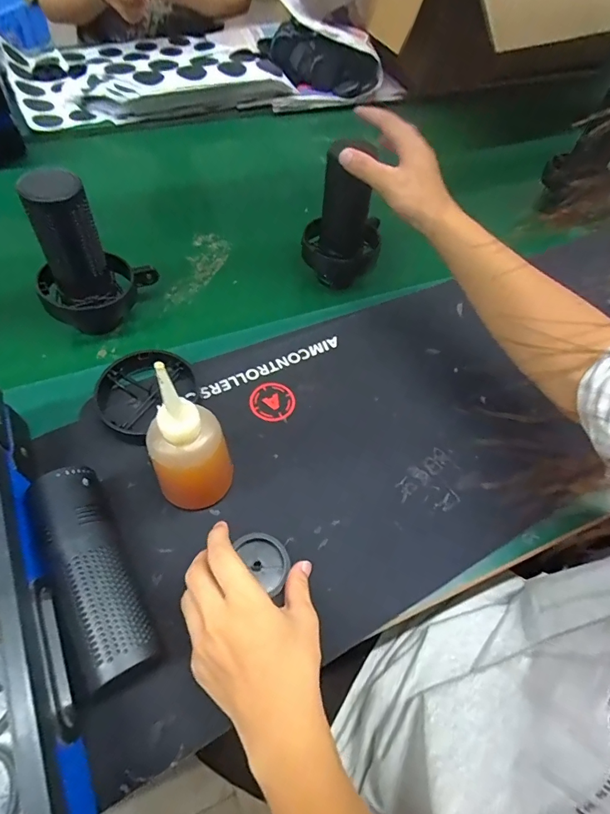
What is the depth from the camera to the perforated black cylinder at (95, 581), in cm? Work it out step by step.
Edges: (67, 468), (119, 678)
Physical span across the line of sight ≈ 16.5 cm
Apparent span = √((119 - 67)² + (678 - 468)²) = 216 px
Focal length ≈ 430 px
Depth = focal length · physical span / apparent span = 430 · 16.5 / 216 = 32.8 cm
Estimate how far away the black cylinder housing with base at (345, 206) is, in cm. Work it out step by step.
Edges: (370, 143), (328, 287)
Physical span across the line of sight ≈ 17.8 cm
Apparent span = √((370 - 328)² + (287 - 143)²) = 150 px
Depth = focal length · physical span / apparent span = 430 · 17.8 / 150 = 51.0 cm
